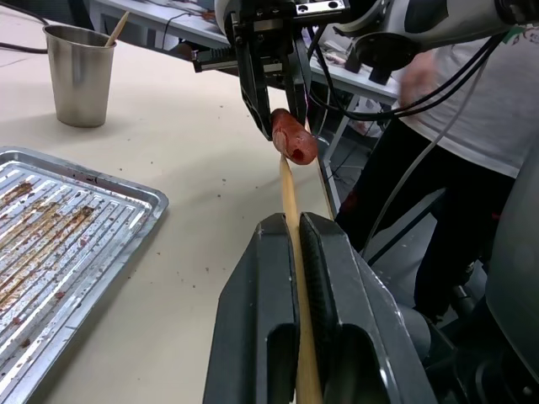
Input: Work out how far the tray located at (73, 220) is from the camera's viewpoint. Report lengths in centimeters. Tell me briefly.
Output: From where the picture was taken, the tray located at (73, 220) is about 22.9cm away.
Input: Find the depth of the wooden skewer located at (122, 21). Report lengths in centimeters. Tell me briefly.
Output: In this image, the depth of the wooden skewer located at (122, 21) is roughly 33.9cm.
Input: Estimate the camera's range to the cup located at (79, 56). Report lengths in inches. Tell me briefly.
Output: The distance from the camera to the cup located at (79, 56) is 12.2in.
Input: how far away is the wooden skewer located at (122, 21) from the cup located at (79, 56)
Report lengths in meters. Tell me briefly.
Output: Straight-line distance, the cup located at (79, 56) to the wooden skewer located at (122, 21): 0.063m.
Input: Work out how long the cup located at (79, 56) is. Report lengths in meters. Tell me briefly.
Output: Tip to tip, the cup located at (79, 56) measures about 0.098m.
